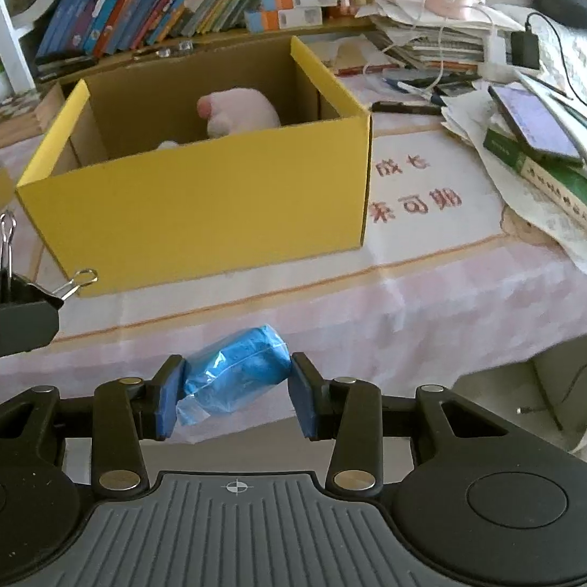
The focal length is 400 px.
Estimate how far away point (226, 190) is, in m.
0.256
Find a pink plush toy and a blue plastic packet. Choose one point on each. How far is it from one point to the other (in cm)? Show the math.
Pink plush toy: at (240, 111), depth ≈ 35.9 cm
Blue plastic packet: at (237, 374), depth ≈ 13.3 cm
Difference across the image ≈ 18.3 cm
Depth difference = 35.9 − 13.3 = 22.6 cm
Distance = √(difference across the image² + depth difference²) = √(18.3² + 22.6²) = 29.1 cm
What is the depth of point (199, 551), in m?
0.040
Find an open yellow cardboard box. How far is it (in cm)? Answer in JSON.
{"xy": [205, 207], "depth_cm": 26.5}
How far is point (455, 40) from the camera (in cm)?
50.3
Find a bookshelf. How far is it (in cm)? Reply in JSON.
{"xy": [184, 9], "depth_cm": 66.7}
